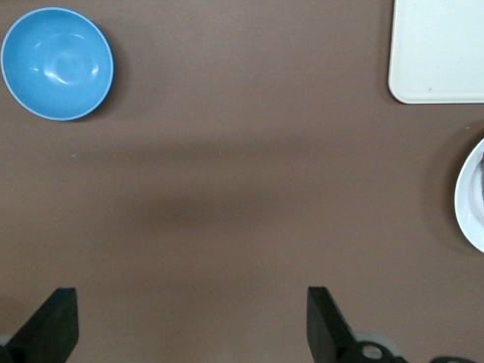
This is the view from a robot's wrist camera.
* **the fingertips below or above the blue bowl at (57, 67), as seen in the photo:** below
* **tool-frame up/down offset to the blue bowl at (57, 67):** up: 0.137 m
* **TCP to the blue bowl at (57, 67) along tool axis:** 0.357 m
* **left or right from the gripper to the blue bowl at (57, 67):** left
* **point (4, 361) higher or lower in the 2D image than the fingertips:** lower
